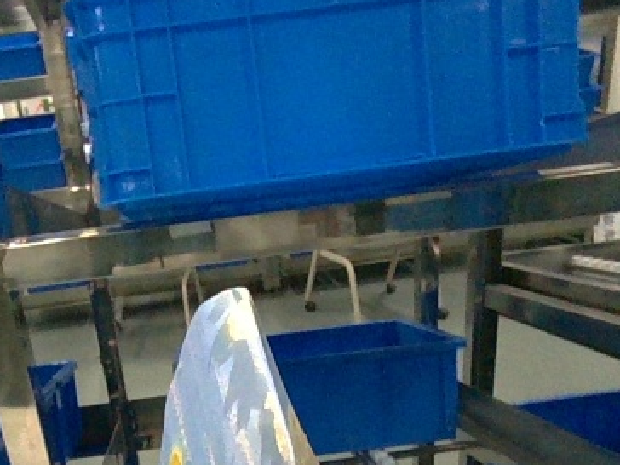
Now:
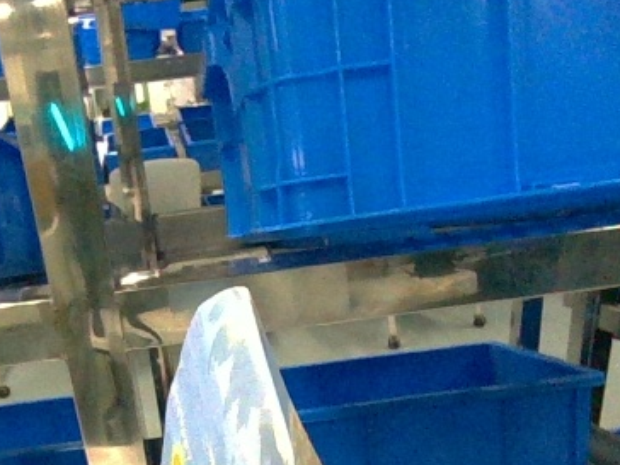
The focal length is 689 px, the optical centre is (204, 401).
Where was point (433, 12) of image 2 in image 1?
[203, 59]
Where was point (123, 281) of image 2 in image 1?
[6, 243]
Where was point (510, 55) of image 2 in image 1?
[258, 86]
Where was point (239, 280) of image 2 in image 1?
[81, 240]
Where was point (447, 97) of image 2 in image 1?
[216, 115]
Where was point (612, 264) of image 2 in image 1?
[340, 229]
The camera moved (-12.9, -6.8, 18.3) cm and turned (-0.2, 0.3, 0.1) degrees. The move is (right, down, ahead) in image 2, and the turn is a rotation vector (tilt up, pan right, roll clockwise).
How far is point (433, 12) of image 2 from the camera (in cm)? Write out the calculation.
Match in image 1: (203, 59)
Lens distortion: small
Corrected for the turn = (203, 59) rotated by (0.2, -0.3, -0.1) degrees = (199, 56)
Shift in x = 199 - 433 = -234 px
Pixels from centre = 199 - 204 = -5 px
Depth = (focal length * move right - pixels from centre * move ahead) / shift = (689 * (-12.9) - (-5) * 18.3) / (-234) = (-8888.1 - (-91.5)) / (-234) = -8796.6 / (-234) = 37.6 cm
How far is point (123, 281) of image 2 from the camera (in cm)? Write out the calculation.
Match in image 1: (6, 243)
Lens distortion: small
Corrected for the turn = (6, 243) rotated by (0.2, -0.3, -0.1) degrees = (2, 241)
Shift in x = 2 - 123 = -121 px
Pixels from centre = 2 - 204 = -202 px
Depth = (focal length * move right - pixels from centre * move ahead) / shift = (689 * (-12.9) - (-202) * 18.3) / (-121) = (-8888.1 - (-3696.6)) / (-121) = -5191.5 / (-121) = 42.9 cm
